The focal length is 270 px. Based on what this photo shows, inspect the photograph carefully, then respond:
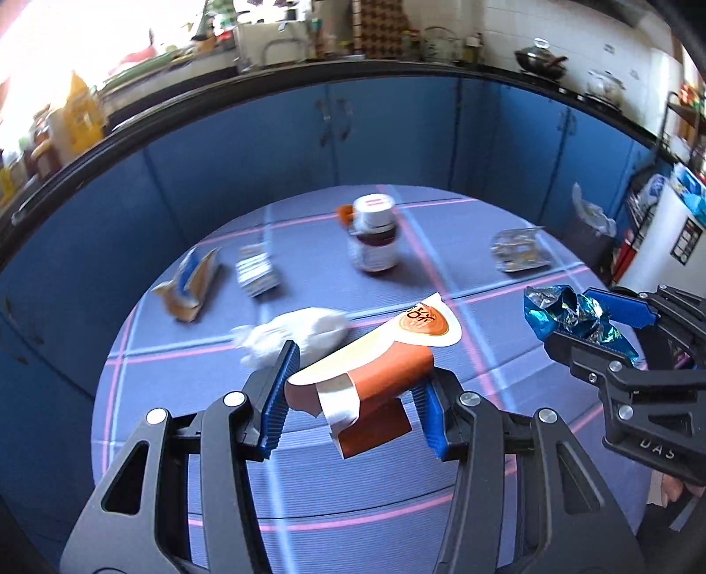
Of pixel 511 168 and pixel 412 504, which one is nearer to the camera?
pixel 412 504

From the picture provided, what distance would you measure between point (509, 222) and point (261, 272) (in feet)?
1.014

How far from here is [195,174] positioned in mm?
361

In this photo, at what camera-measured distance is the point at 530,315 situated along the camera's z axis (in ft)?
0.407

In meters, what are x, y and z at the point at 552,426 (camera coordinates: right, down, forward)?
(0.058, 0.041, 0.055)

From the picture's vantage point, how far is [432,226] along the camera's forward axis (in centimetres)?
31.0

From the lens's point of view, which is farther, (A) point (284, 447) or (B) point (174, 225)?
(B) point (174, 225)

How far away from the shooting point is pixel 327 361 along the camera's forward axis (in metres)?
0.093

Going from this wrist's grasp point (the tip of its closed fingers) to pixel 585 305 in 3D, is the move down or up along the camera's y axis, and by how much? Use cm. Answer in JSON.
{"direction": "up", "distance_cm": 2.2}

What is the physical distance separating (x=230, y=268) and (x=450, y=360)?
0.238 meters

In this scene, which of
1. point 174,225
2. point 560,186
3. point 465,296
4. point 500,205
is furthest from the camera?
point 500,205

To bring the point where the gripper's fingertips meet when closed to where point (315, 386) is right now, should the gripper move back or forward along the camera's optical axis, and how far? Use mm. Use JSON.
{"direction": "back", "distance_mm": 46}

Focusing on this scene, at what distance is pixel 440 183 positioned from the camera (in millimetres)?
1103

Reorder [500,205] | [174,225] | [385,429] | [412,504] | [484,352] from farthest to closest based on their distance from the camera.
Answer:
[500,205], [174,225], [484,352], [412,504], [385,429]

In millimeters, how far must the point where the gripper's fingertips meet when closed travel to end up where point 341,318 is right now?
83

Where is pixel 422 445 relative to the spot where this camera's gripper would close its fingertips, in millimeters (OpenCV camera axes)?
(47, 72, 23)

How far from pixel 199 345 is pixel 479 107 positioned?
148.7cm

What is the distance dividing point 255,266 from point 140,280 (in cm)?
28.6

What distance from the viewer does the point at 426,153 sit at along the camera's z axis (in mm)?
883

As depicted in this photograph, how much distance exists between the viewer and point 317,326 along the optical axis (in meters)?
0.199

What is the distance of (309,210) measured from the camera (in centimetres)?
34.3

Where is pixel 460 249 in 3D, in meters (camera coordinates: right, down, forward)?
(0.118, -0.038, 0.280)

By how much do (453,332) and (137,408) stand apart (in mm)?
257

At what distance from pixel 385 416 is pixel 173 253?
0.452 metres

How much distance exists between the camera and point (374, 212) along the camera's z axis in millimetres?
215

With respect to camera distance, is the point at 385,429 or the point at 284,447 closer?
the point at 385,429

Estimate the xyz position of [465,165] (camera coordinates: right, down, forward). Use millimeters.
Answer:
(583, -614, 1227)
